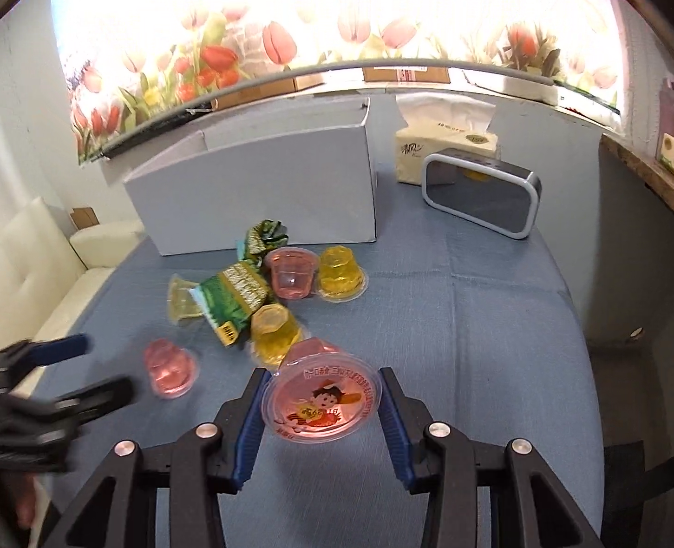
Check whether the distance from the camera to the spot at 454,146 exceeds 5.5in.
Yes.

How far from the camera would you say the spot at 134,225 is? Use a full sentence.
The spot at 134,225 has a depth from the camera of 30.7in.

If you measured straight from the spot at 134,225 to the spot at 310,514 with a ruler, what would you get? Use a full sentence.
The real-world distance between the spot at 134,225 and the spot at 310,514 is approximately 38.9in.

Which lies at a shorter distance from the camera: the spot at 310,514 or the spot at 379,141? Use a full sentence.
The spot at 310,514 and the spot at 379,141 differ in depth, and the closer of them is the spot at 310,514.

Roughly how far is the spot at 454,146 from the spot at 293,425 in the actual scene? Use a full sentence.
A string stretched from the spot at 454,146 to the spot at 293,425 would measure 13.6in.

